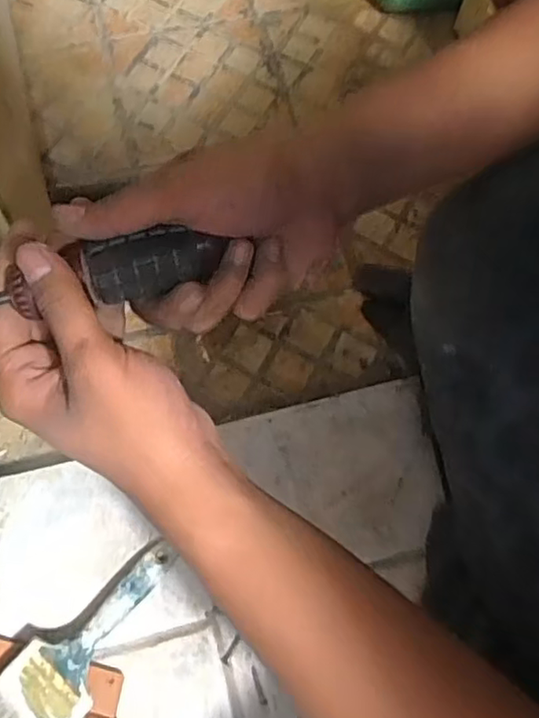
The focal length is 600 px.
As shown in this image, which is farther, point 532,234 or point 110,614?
point 110,614

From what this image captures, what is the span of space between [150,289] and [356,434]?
0.304 metres

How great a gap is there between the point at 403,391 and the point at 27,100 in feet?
1.674

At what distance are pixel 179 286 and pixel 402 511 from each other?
1.073 feet

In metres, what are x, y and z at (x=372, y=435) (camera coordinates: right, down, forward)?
(0.080, 0.060, 0.545)

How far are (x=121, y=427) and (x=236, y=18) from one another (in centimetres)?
66.3

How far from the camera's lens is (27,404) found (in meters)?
0.271

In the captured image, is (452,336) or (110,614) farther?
(110,614)

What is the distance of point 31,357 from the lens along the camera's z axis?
28.2 centimetres

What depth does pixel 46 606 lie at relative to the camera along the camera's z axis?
474 mm

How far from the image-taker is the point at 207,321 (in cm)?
30.6

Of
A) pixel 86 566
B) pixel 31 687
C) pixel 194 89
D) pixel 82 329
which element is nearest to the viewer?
pixel 82 329

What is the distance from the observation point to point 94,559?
490 millimetres

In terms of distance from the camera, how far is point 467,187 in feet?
1.124

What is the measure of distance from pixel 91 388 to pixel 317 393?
0.351 m

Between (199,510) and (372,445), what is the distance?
288 millimetres

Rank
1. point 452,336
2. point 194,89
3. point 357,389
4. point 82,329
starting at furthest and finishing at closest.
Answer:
1. point 194,89
2. point 357,389
3. point 452,336
4. point 82,329

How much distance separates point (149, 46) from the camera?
69.3 cm

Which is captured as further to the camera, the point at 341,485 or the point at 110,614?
the point at 341,485

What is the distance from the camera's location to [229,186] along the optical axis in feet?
0.895

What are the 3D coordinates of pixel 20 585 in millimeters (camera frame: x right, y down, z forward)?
(-203, 177, 473)

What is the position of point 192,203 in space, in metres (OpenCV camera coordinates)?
(-0.038, -0.074, 0.271)

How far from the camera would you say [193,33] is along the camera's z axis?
71.2cm
